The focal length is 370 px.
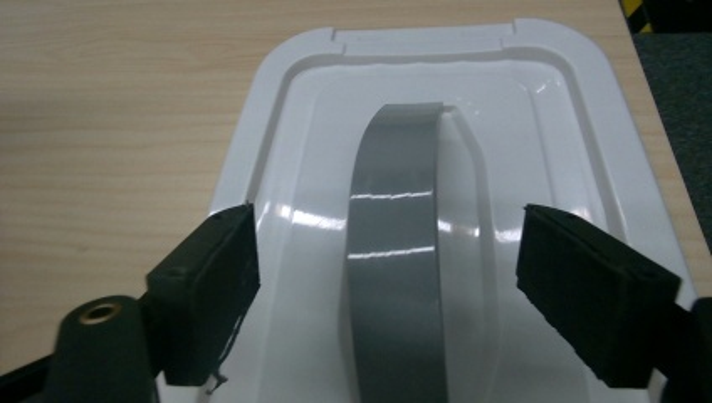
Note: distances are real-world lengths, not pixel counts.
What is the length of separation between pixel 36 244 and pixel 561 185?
23.3 centimetres

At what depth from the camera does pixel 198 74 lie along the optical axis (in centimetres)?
21.1

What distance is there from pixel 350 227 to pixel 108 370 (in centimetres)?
6.2

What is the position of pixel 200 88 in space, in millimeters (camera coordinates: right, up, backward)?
(-87, 64, -205)

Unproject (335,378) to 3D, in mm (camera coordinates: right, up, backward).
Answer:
(-6, -56, -115)

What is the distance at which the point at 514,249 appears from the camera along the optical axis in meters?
0.137

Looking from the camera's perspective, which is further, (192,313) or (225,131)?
(225,131)

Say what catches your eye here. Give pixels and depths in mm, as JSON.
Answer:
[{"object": "white lid", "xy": [538, 126], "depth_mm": 161}]

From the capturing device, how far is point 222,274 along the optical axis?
0.243 ft

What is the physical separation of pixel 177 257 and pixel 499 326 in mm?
105

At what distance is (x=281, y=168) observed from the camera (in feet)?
0.538

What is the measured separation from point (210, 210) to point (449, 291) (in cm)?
10.2

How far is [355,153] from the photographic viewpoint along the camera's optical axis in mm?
162

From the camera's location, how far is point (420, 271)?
0.305 feet

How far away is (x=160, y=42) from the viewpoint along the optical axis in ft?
0.756

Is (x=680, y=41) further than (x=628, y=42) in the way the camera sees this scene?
Yes

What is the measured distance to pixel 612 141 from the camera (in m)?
0.146

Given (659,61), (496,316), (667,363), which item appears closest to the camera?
(667,363)
